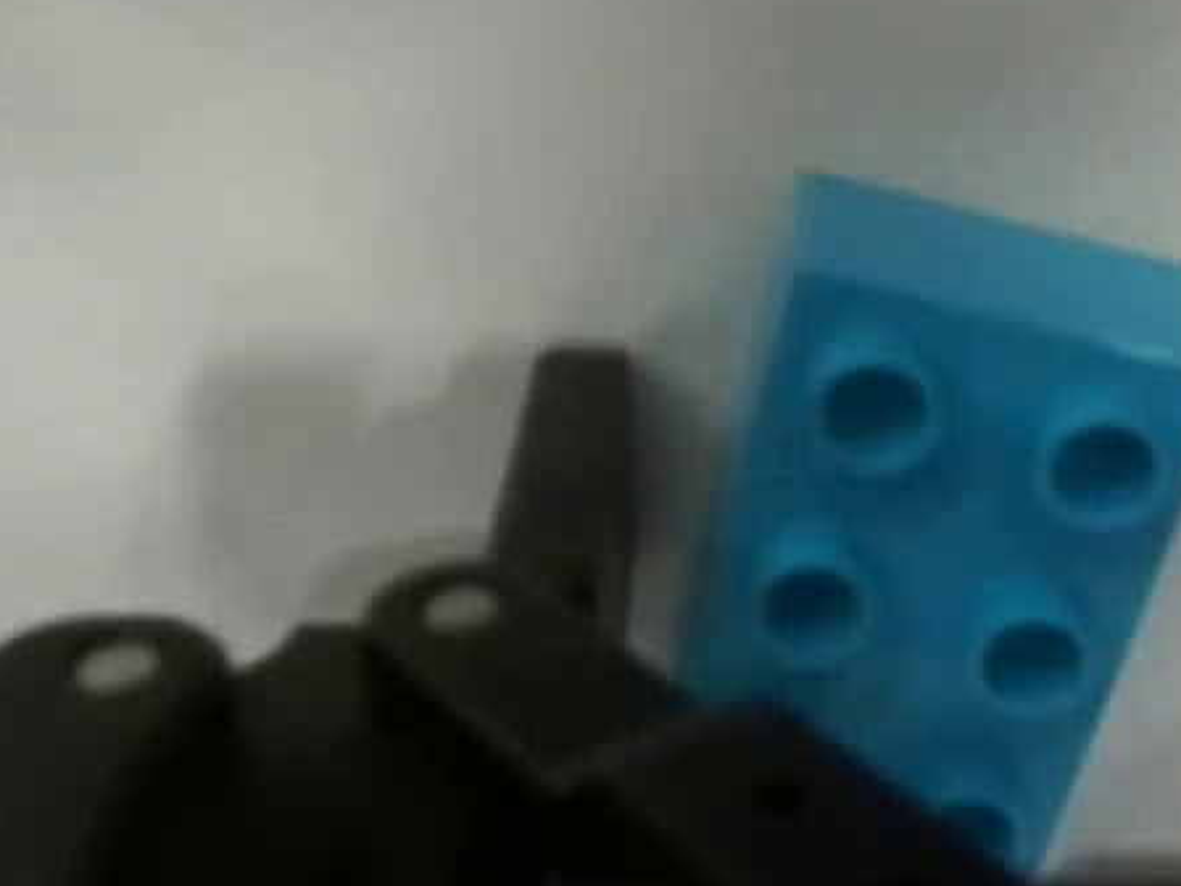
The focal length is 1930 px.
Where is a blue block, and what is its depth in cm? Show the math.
Pixel: (981, 510)
Endpoints: (724, 463), (1156, 583)
Apparent span = √((1156 - 724)² + (583 - 463)²) = 448 px
Real span ≈ 3.0 cm
Distance = focal length · real span / apparent span = 1930 · 3.0 / 448 = 12.9 cm
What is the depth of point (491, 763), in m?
0.100
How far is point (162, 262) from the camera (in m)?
0.151
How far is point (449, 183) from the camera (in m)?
0.146
